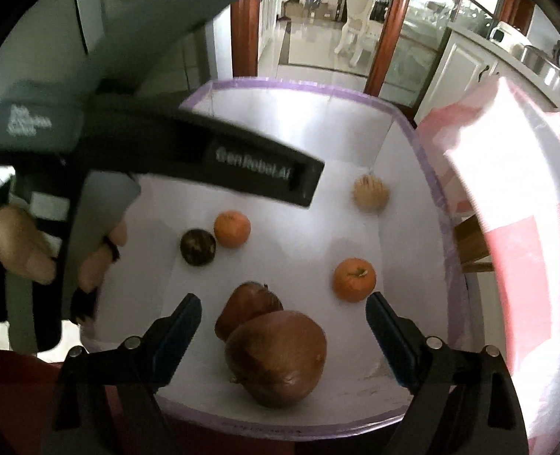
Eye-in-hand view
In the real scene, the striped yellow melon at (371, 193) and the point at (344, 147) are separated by 89 mm, point to point.
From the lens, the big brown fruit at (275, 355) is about 107 mm away.
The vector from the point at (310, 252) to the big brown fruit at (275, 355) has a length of 155 mm.
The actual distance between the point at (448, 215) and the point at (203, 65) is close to 1302 mm.
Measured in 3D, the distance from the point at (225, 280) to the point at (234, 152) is 185 mm.
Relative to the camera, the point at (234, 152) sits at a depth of 70 mm.
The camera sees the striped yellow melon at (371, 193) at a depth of 259 mm.
